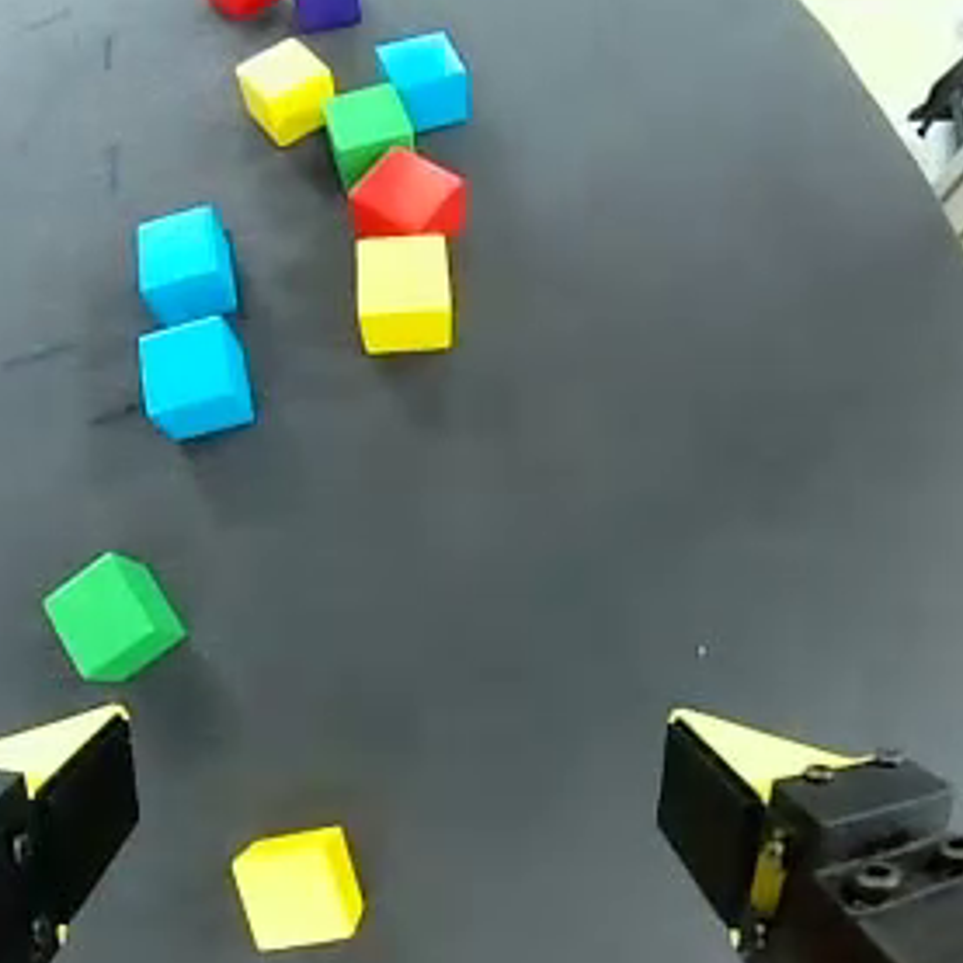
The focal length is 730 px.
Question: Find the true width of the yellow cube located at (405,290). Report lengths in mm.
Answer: Somewhere near 30 millimeters.

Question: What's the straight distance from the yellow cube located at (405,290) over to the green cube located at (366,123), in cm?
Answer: It comes to 7.7 centimeters.

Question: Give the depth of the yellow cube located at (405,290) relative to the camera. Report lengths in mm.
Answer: 235 millimeters, roughly.

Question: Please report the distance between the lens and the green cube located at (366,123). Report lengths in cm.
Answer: Around 25.9 centimeters.

